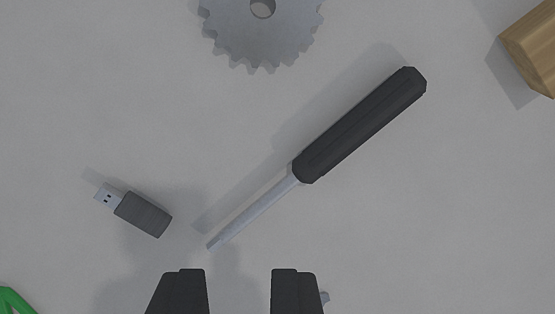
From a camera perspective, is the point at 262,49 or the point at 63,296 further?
the point at 63,296

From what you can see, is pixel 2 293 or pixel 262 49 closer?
pixel 262 49

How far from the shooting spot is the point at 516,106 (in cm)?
20.2

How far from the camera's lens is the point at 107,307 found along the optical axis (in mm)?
250

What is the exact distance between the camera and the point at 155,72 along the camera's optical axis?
0.629 ft

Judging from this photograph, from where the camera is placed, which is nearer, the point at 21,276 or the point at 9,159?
the point at 9,159

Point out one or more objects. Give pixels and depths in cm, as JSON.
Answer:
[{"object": "screwdriver", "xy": [336, 143], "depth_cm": 19.1}, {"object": "plug", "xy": [134, 210], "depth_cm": 20.9}, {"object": "gear", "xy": [262, 31], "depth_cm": 17.7}]

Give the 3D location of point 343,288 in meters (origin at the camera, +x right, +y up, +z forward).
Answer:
(0.038, -0.077, 0.247)

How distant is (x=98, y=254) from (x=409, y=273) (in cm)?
17.5

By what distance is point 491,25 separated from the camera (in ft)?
0.609

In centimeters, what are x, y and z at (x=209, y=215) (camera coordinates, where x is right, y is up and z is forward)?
(-3.6, -3.1, 22.4)

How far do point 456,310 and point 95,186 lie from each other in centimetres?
22.0

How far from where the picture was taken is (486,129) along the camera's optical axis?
0.678 ft

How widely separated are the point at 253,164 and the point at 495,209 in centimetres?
13.2

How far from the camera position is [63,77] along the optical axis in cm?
19.2

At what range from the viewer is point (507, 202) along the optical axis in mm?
224

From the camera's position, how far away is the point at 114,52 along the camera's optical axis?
18.8 cm

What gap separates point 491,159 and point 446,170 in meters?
0.022
